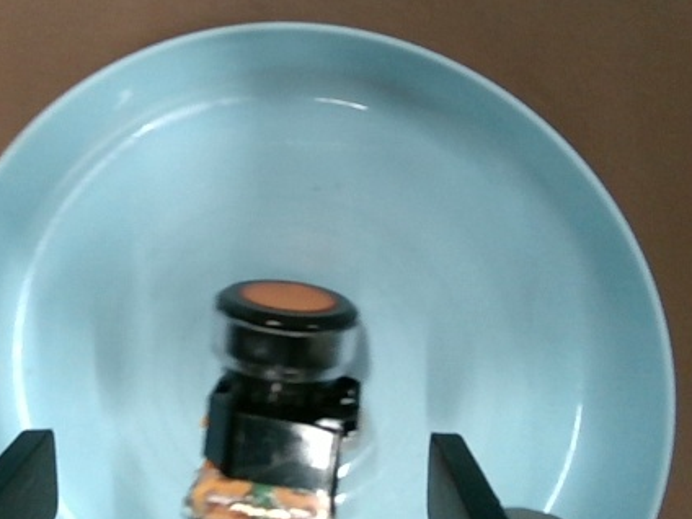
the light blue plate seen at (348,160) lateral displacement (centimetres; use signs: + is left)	-3
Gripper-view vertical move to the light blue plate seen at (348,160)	up
